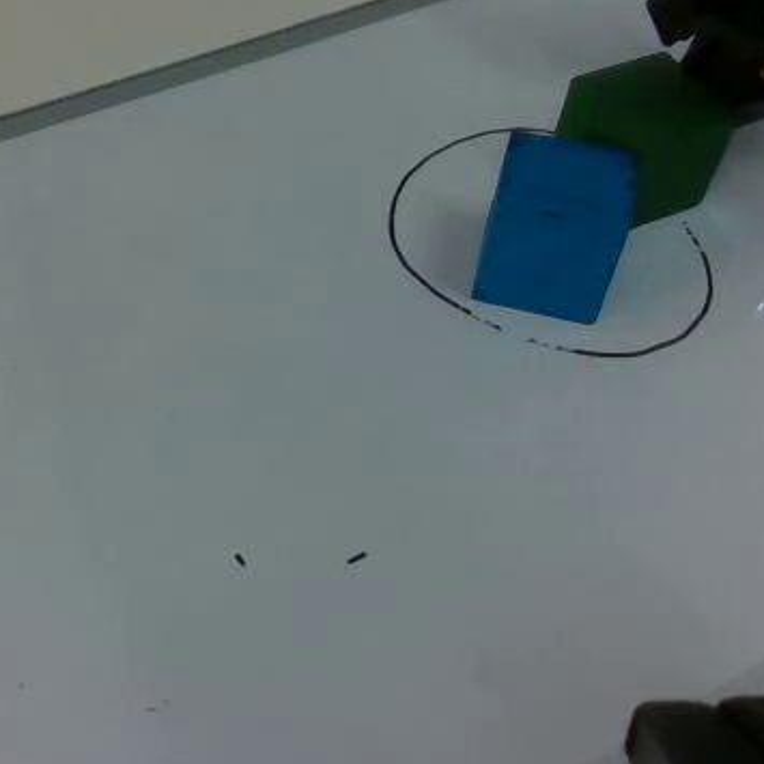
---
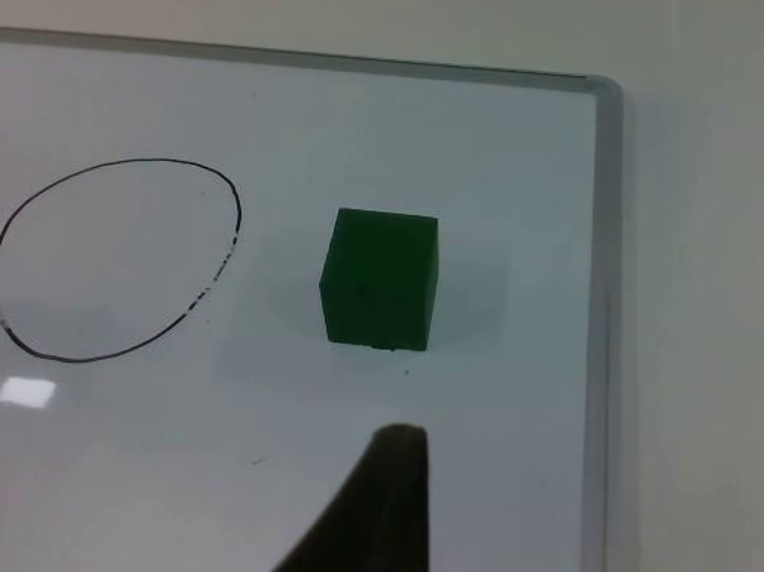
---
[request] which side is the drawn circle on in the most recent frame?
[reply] left
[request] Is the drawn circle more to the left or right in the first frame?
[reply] right
